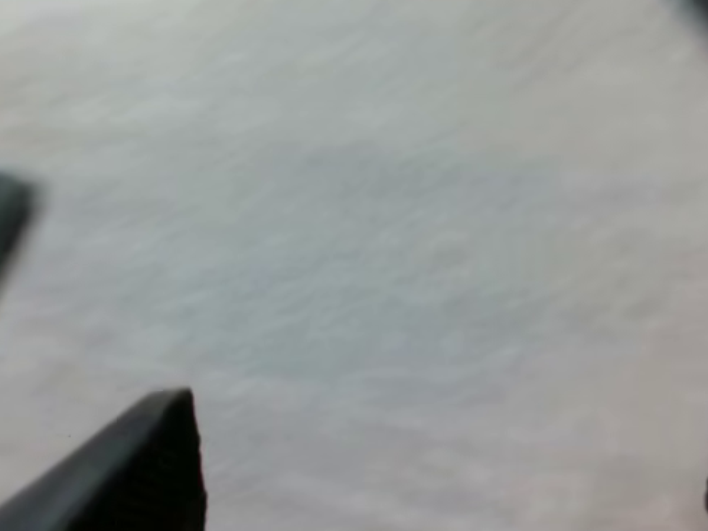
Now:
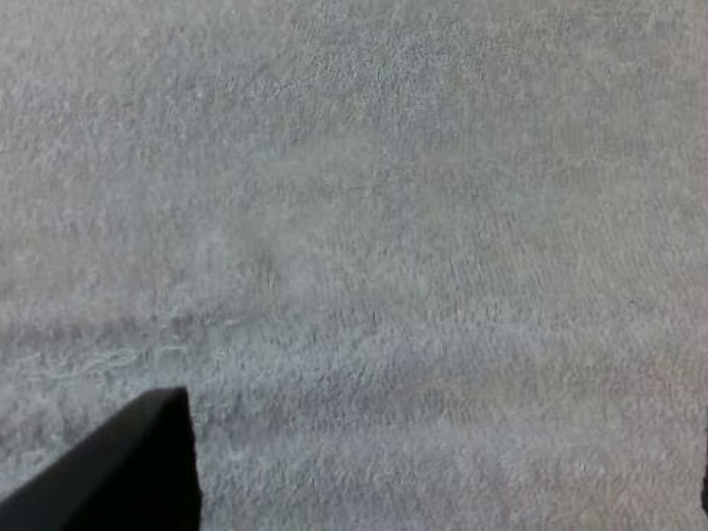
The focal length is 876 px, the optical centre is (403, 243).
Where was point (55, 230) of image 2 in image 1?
[500, 452]
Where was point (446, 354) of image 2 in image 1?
out of view
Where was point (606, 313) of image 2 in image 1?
out of view
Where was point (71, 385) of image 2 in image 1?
out of view
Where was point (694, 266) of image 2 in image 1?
out of view
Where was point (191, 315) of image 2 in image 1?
out of view
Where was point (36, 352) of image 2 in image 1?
out of view
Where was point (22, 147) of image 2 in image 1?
[467, 347]
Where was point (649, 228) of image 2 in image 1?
out of view
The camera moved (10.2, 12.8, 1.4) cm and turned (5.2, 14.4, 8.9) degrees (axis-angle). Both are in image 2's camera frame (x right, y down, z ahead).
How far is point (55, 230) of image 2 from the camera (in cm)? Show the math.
In image 1: (500, 452)
Lens distortion: small
Without the rotation = (500, 452) rotated by (-5.2, -14.4, -8.9) degrees = (318, 537)
Shift in y = 537 - 230 = 307 px
Pixels from centre = 537 - 243 = 294 px
Depth = (focal length * move down - pixels from centre * move ahead) / shift = (876 * 12.8 - 294 * 1.4) / 307 = (11212.8 - 411.6) / 307 = 10801.2 / 307 = 35.2 cm
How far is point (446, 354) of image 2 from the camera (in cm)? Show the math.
In image 1: out of view, so can't triangulate
Estimated depth: about 29.2 cm
